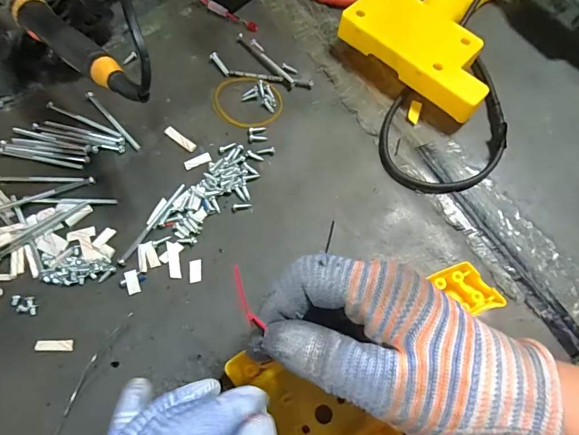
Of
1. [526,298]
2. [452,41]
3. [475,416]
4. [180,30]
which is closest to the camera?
[475,416]

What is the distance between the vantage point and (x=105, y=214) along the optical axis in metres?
0.301

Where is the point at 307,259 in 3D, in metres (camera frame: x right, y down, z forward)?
(0.008, 0.019, 0.183)

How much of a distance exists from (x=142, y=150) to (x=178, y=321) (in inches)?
5.51

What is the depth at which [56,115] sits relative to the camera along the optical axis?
1.086 ft

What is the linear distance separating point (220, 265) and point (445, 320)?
16.6 cm

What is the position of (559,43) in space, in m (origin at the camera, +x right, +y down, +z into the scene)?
(0.225, -0.145, 0.335)

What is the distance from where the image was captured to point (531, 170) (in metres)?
0.303

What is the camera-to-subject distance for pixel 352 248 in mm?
282

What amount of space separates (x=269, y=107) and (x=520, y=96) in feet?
0.663

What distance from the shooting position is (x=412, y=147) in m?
0.311

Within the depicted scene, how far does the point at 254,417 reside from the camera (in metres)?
0.180

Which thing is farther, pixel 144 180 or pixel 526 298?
pixel 144 180

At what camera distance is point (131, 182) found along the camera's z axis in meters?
0.310

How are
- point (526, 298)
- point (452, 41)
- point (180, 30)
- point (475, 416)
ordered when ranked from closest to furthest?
point (475, 416), point (526, 298), point (452, 41), point (180, 30)

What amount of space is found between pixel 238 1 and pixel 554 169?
0.300 m

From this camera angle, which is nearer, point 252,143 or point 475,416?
point 475,416

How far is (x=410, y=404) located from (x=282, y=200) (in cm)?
17.6

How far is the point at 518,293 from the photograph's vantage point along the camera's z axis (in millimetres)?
270

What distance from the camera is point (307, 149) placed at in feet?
1.024

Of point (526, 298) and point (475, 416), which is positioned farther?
point (526, 298)

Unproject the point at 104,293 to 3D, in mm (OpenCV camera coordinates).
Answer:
(-129, 53, 280)

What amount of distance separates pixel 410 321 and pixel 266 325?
63mm
